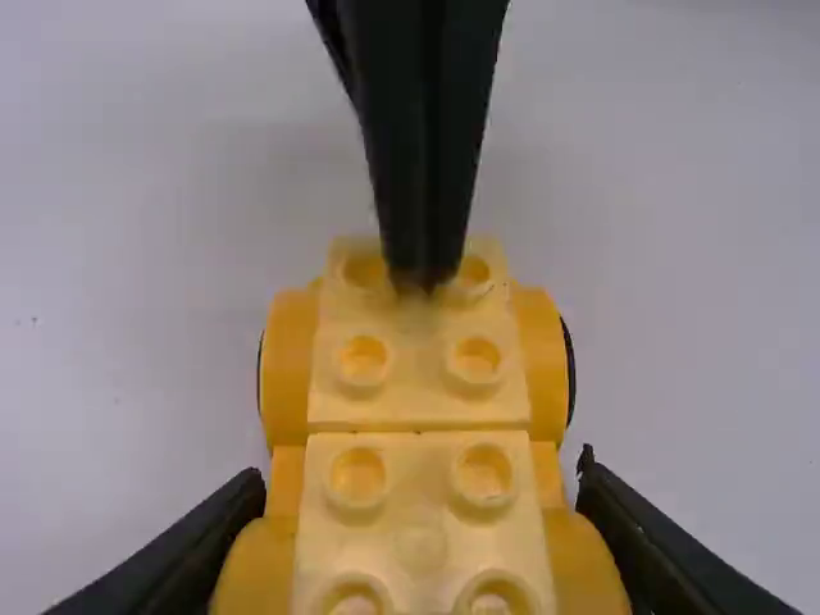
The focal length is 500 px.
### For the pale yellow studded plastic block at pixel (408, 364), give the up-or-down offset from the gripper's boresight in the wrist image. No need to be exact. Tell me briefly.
I'd say 3 cm up.

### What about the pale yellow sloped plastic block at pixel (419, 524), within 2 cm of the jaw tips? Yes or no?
no

